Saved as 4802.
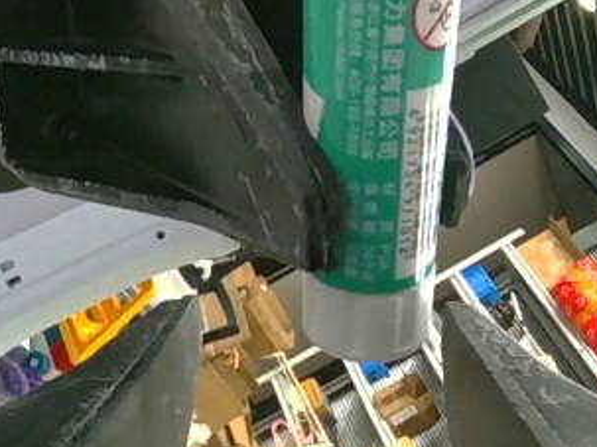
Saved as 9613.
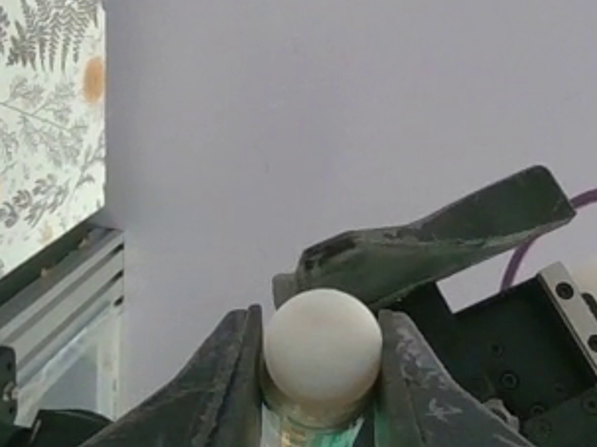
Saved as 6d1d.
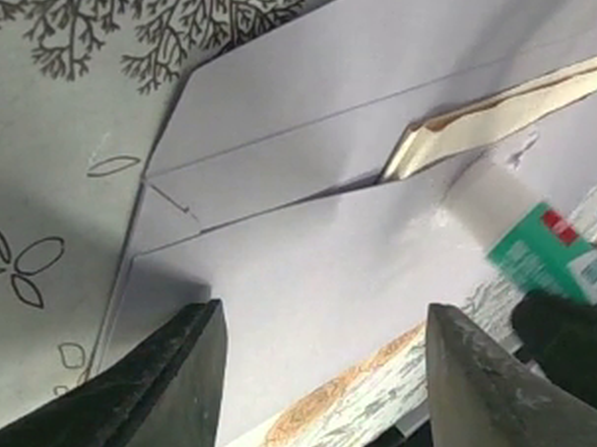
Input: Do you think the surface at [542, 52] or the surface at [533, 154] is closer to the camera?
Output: the surface at [542, 52]
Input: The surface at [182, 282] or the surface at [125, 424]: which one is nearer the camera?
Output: the surface at [125, 424]
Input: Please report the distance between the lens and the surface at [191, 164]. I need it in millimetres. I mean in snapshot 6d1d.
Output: approximately 115 mm
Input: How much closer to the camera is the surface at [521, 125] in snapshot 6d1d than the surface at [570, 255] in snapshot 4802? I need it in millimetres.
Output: 4137 mm
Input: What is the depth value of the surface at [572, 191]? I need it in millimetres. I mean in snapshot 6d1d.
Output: approximately 293 mm
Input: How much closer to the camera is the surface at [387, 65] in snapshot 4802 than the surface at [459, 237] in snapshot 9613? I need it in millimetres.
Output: 141 mm
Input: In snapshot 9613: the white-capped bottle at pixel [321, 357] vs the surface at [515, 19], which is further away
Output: the surface at [515, 19]
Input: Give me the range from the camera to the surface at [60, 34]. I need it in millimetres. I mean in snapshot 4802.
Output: approximately 158 mm
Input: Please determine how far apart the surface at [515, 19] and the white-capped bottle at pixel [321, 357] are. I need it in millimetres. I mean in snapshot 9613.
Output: approximately 637 mm
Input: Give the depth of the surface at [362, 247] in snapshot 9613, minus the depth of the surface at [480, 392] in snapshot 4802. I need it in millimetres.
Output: 105 mm
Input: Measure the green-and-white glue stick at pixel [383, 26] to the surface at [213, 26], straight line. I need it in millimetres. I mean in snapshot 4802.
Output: approximately 29 mm
